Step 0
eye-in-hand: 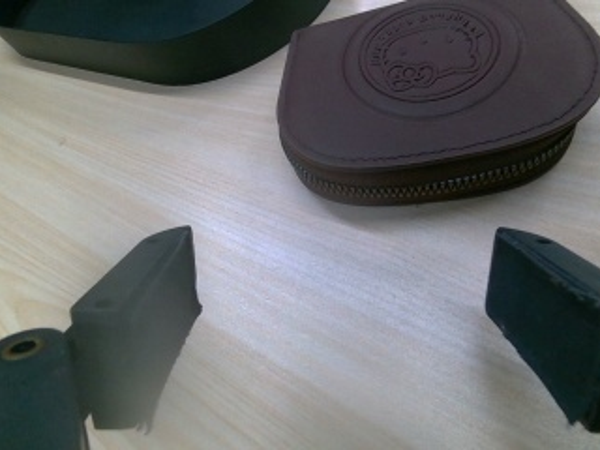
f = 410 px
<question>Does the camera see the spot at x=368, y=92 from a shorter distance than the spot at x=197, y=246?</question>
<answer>Yes.</answer>
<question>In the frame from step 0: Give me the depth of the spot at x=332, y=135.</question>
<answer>It's 0.139 metres away.</answer>
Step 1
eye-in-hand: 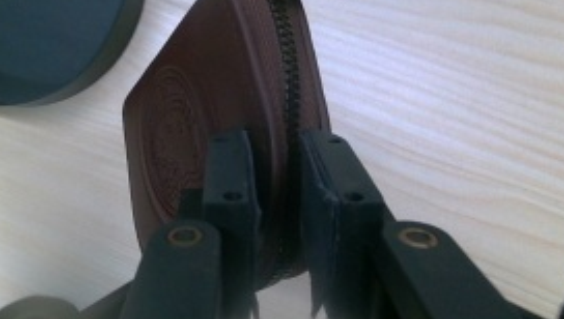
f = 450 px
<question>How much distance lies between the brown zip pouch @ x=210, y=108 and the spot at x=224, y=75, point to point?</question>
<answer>Close to 0.013 metres.</answer>
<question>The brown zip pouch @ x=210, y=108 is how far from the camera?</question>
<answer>Roughly 0.136 metres.</answer>
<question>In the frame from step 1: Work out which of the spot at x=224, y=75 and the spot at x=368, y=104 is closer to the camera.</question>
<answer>Going with the spot at x=224, y=75.</answer>
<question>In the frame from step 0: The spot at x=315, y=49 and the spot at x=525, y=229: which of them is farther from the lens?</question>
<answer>The spot at x=315, y=49 is more distant.</answer>
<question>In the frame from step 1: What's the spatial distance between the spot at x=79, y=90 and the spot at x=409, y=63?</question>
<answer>About 0.189 metres, straight-line.</answer>
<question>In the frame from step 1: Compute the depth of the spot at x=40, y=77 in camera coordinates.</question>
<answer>About 0.250 metres from the camera.</answer>
